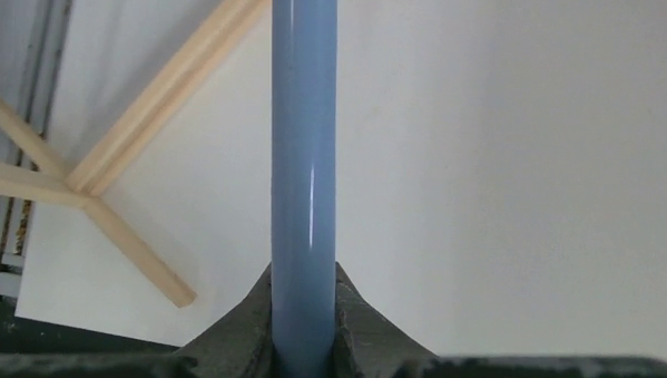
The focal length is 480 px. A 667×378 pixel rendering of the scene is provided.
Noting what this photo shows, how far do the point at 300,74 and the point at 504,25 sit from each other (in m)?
0.398

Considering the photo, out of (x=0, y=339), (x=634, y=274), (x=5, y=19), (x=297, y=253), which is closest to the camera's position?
(x=297, y=253)

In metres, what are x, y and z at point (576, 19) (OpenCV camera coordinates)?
(0.210, -0.146, 0.430)

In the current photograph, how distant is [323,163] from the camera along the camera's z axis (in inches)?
3.56

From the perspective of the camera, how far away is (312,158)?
8.9 cm

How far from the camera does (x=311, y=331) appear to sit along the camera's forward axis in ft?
0.291

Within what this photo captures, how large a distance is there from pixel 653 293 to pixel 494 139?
0.178 m

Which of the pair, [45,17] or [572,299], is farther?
[45,17]

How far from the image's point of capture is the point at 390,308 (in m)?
0.405

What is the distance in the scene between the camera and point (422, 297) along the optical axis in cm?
40.5

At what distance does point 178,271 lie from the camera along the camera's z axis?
0.419 meters

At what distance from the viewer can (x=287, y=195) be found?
0.292ft

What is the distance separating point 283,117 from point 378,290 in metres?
0.337

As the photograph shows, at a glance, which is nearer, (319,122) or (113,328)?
(319,122)

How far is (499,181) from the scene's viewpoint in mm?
415

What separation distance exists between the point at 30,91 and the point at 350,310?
485 mm

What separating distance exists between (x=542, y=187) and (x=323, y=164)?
1.204ft

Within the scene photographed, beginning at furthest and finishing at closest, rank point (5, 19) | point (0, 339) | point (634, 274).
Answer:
point (5, 19) → point (0, 339) → point (634, 274)

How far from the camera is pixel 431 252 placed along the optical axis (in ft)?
1.344

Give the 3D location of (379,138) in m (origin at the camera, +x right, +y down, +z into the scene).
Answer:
(0.039, -0.043, 0.426)

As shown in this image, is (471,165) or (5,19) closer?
(471,165)

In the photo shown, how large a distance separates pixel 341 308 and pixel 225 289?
0.334m

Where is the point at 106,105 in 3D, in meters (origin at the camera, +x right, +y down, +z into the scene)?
(-0.215, -0.079, 0.444)
